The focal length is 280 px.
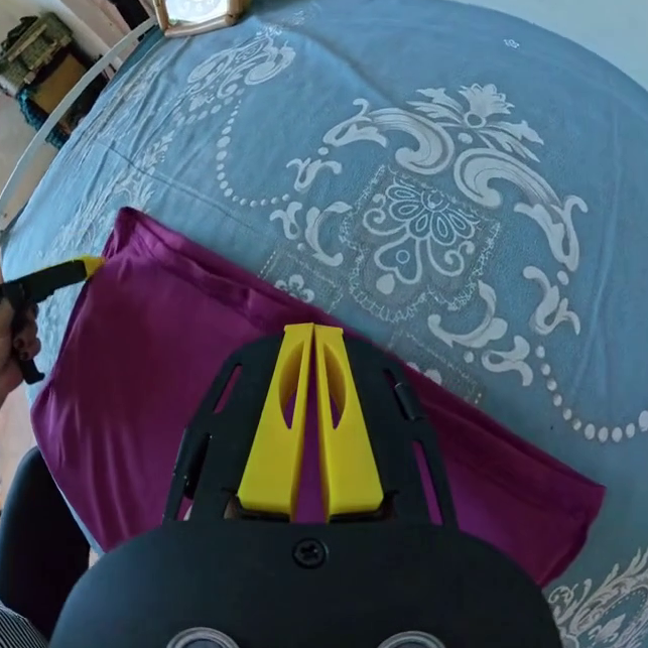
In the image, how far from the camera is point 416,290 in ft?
1.03

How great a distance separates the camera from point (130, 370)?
386 mm

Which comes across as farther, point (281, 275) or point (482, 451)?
point (281, 275)

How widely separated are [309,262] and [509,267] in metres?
0.24

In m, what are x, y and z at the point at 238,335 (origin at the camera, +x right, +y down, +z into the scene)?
(-0.106, 0.013, 0.338)

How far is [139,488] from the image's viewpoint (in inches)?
13.25

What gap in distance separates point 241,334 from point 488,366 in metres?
0.29

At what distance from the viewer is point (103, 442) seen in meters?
0.37

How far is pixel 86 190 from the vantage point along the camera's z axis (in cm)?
61.6

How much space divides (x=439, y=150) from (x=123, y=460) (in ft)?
2.19

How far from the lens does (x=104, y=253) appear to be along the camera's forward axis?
47.4cm

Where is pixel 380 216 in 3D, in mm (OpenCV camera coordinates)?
(72, -137, 344)

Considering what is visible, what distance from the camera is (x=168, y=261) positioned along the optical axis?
1.293ft

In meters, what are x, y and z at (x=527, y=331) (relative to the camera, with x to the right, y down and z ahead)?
(0.228, 0.005, 0.271)

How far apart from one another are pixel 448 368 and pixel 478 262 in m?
0.13

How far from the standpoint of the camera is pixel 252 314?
0.33 metres

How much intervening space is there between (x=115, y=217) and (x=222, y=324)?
0.46 metres

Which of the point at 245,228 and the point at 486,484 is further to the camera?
the point at 245,228

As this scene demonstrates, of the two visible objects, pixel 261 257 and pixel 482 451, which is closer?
pixel 482 451

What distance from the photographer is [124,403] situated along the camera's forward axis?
0.38m

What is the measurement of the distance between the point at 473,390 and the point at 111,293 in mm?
584
